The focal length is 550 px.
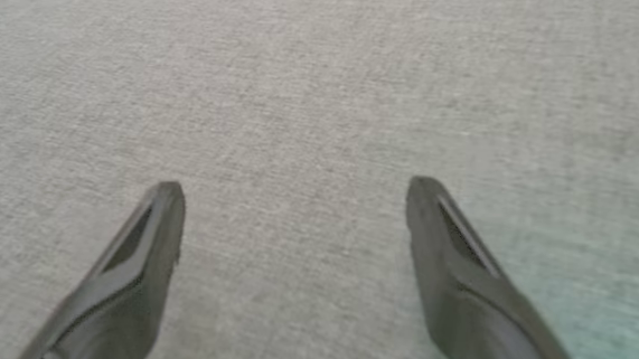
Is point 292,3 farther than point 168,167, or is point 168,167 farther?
point 292,3

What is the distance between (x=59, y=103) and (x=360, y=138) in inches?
3.82

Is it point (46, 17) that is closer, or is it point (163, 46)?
point (163, 46)

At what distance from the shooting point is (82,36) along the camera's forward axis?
0.20 m

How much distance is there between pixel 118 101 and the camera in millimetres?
162

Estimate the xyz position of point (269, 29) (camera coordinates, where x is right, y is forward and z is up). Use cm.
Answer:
(-1.7, 18.2, 5.0)

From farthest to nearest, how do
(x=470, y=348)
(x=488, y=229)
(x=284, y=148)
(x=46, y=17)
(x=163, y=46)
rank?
(x=46, y=17) > (x=163, y=46) > (x=284, y=148) > (x=488, y=229) > (x=470, y=348)

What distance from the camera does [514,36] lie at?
159 millimetres

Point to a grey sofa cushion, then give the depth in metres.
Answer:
(353, 76), 0.154 metres

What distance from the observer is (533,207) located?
0.11 meters

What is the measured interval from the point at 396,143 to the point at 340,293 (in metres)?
0.04

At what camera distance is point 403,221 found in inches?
4.47

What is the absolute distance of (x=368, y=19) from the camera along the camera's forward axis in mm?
178

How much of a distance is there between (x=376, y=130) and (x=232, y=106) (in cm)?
4.2

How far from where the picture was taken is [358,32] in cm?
17.2

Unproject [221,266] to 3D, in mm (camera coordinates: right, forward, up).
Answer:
(-20, 112, -18)

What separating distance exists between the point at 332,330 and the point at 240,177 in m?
0.05

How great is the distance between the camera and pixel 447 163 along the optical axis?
12.3 centimetres
